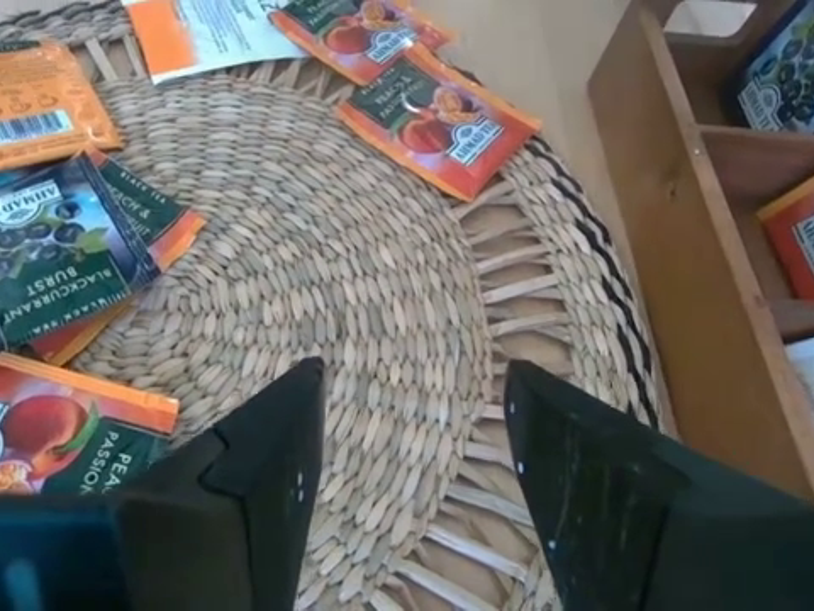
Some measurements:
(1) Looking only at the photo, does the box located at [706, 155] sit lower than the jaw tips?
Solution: no
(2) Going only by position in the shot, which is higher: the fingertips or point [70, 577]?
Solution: the fingertips
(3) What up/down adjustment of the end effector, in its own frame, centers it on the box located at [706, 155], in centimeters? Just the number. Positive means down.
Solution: -3.6
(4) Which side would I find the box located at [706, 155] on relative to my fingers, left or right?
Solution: right
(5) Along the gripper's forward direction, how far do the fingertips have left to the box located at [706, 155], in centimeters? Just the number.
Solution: 11.9
